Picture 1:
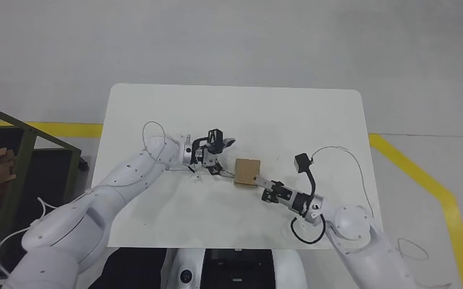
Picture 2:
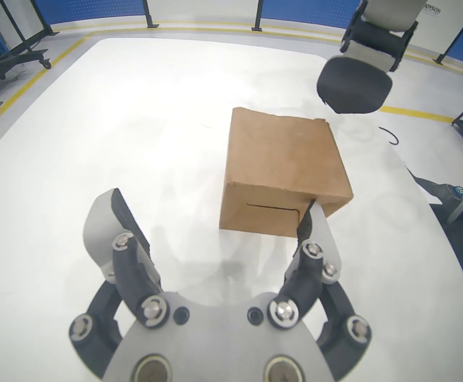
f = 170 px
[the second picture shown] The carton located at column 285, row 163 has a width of 8.0 cm.
